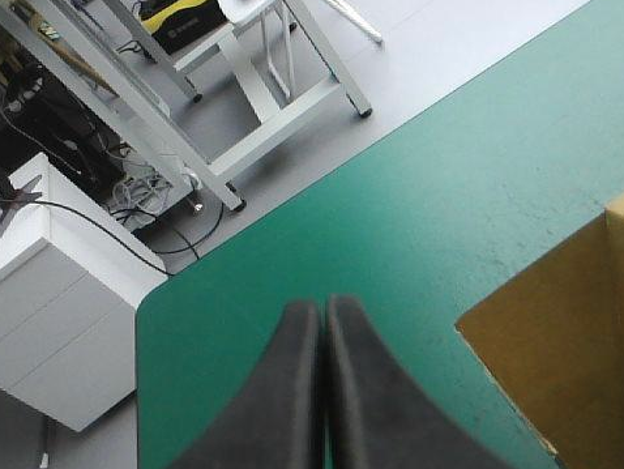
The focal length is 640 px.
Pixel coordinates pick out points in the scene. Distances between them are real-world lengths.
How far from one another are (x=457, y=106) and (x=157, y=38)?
7.699 feet

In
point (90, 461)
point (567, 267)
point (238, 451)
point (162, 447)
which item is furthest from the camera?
point (90, 461)

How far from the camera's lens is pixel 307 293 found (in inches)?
25.63

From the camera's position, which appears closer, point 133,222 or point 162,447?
point 162,447

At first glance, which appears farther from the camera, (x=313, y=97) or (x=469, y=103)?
(x=313, y=97)

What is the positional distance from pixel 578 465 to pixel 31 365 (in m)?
1.415

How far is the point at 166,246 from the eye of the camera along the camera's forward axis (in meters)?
2.095

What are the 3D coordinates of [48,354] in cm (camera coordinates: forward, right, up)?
(156.0, -61.7, -27.9)

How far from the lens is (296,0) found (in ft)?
5.878

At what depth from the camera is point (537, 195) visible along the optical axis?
1.892 ft

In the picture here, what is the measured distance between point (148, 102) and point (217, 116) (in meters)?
0.808

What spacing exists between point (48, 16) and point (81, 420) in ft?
3.292

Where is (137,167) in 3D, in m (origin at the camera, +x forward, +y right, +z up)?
(2.121, -0.574, 0.220)

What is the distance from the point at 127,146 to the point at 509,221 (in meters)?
1.763

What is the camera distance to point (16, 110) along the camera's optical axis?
1.969 m

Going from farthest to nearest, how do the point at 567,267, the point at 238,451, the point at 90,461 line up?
the point at 90,461, the point at 567,267, the point at 238,451

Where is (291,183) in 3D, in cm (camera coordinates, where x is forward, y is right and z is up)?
(197.1, -6.2, 15.6)

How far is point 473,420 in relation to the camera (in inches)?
19.22

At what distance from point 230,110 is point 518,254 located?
6.736 ft

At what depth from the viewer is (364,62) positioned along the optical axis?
2.179 meters

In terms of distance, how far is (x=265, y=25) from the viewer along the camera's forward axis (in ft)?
9.061

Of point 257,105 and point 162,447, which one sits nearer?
point 162,447

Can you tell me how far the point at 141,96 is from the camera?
1.688 metres
